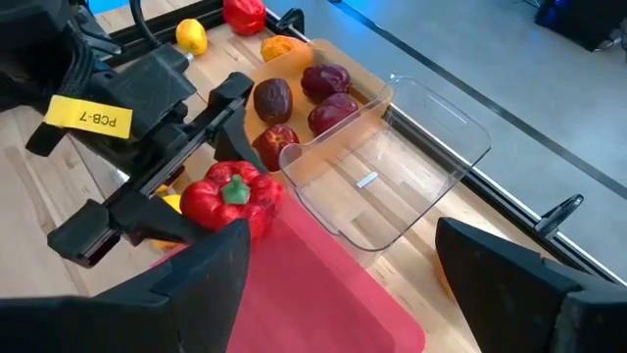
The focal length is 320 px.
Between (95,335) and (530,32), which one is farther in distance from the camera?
(530,32)

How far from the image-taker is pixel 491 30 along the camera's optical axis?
229.2 cm

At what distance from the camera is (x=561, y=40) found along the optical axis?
2.26 m

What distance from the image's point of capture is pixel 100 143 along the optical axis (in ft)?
0.69

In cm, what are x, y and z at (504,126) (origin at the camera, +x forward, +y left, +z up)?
(176.1, -102.3, 28.6)

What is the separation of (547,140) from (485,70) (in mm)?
607

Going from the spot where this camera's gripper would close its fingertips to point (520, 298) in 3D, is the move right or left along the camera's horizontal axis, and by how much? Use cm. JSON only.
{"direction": "right", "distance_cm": 3.4}

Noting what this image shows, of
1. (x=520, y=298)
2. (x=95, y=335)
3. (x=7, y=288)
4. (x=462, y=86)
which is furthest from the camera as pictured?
(x=462, y=86)

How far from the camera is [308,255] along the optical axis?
427mm

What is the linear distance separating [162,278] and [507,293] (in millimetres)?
76

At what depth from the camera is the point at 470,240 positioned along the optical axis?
87 mm

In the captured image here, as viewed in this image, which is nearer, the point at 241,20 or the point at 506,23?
the point at 241,20

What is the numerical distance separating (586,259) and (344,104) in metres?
0.40

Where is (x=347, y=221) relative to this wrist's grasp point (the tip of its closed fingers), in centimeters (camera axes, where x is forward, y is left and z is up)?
(34.8, -2.9, -4.2)

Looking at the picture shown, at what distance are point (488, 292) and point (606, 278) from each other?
489mm

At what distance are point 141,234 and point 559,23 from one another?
299.5 cm

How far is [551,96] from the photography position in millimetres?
1922

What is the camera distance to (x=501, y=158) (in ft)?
5.36

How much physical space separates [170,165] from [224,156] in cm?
4.9

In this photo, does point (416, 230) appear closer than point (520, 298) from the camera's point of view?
No

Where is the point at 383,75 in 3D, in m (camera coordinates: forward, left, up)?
(1.977, -0.397, 0.641)

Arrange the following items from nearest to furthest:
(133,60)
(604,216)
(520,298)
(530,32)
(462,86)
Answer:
(520,298)
(133,60)
(604,216)
(462,86)
(530,32)

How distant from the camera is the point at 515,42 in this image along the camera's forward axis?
7.302 feet

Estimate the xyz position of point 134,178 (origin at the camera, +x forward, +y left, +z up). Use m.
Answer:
(0.222, 0.129, 0.000)

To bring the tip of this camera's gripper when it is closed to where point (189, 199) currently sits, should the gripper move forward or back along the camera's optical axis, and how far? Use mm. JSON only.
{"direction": "forward", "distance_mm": 116}

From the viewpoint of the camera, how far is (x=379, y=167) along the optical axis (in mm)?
510

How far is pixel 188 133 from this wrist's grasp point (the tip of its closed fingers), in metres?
0.18
